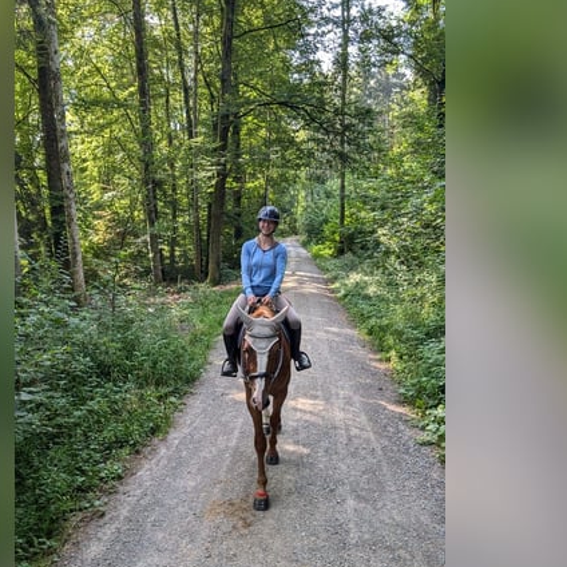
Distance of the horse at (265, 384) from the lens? Roughly 4.55 meters.
